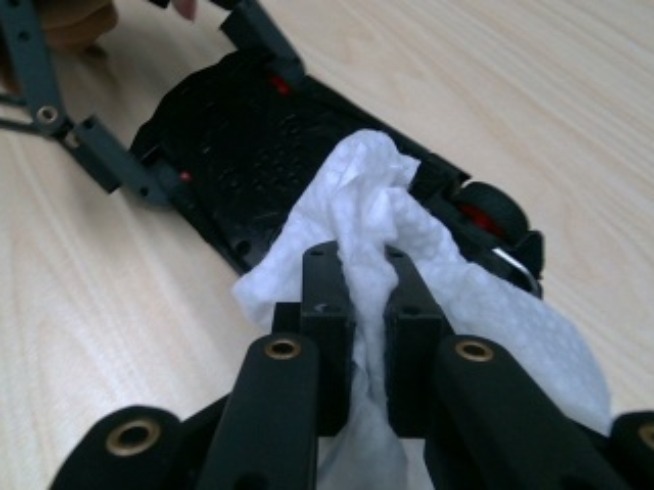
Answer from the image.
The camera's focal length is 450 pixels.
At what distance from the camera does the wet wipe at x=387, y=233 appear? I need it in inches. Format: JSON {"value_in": 3.6}
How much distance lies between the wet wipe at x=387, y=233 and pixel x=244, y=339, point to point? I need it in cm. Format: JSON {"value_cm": 7.4}
